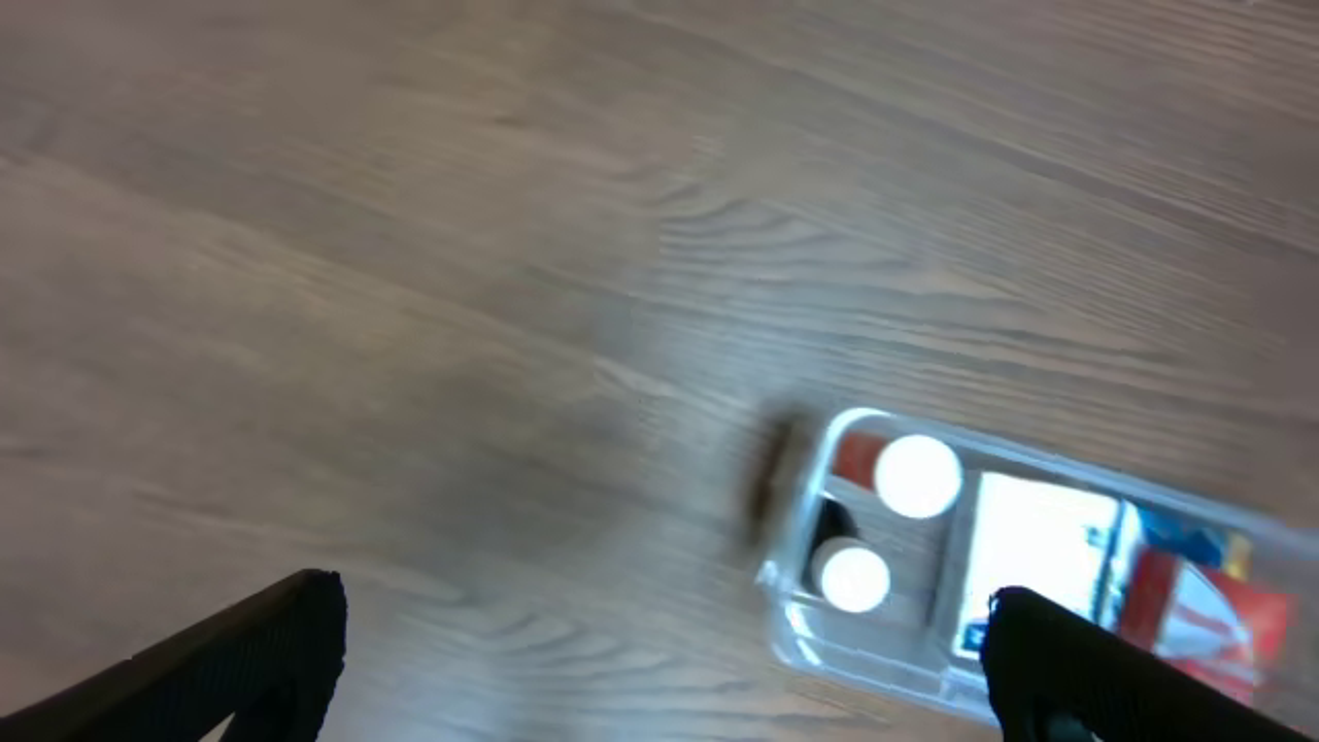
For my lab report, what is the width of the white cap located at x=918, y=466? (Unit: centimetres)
3.7 cm

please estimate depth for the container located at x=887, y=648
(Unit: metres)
0.422 m

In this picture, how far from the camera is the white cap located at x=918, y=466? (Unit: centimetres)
28.1 cm

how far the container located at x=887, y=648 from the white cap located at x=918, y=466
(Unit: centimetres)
19.8 cm

